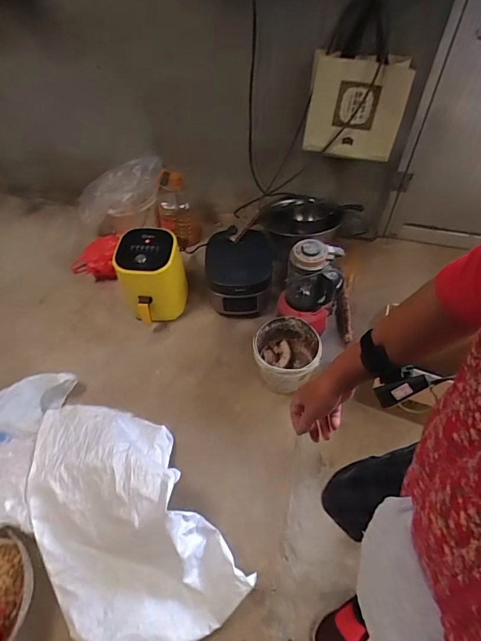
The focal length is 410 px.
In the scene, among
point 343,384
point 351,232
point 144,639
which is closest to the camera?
point 343,384

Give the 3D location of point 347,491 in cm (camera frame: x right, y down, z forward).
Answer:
(18.8, 30.0, 71.9)

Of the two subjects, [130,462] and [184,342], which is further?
[184,342]

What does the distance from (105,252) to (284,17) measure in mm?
1079

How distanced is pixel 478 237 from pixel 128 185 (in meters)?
1.471

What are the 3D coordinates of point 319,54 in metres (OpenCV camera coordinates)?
(0.229, -0.775, 1.193)

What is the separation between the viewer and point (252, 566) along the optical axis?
113.3 cm

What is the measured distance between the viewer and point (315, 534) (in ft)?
3.840

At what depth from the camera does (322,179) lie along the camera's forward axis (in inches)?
58.86

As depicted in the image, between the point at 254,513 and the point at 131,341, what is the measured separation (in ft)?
2.528

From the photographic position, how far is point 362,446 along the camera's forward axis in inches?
51.51

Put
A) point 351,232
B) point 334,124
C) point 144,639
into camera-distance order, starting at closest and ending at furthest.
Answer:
point 144,639
point 334,124
point 351,232

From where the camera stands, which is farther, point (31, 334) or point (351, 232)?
point (351, 232)

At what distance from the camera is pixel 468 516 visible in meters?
0.240

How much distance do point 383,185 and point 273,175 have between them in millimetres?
412

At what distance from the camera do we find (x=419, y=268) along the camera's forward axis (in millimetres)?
1707

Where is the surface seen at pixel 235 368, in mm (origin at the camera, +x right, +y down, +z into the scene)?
(-18, 174, 1484)

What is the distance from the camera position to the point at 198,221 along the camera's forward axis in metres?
1.773

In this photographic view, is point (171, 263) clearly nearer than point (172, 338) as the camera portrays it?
Yes

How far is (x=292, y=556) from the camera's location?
1.138 metres

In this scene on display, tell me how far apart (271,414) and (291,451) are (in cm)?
13.4

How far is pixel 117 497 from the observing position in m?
1.044

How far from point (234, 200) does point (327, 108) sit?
24.39 inches
